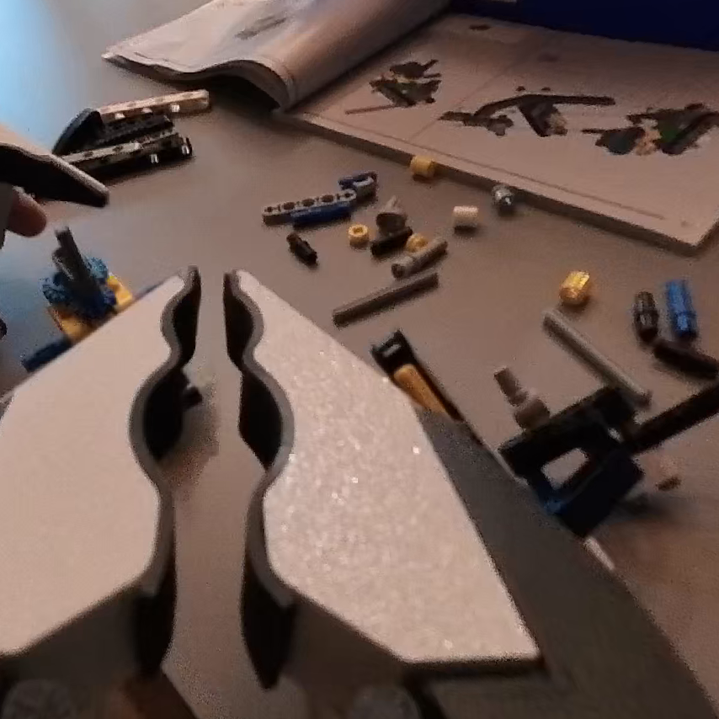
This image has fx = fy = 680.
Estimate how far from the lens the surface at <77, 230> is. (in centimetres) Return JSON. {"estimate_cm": 28.7}
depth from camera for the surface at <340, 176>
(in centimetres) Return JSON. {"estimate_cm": 29.6}
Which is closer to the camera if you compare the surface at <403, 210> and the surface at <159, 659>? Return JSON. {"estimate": "surface at <159, 659>"}
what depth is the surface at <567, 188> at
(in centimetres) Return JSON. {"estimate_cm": 26.8}
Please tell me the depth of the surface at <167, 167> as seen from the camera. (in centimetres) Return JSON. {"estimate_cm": 31.7}
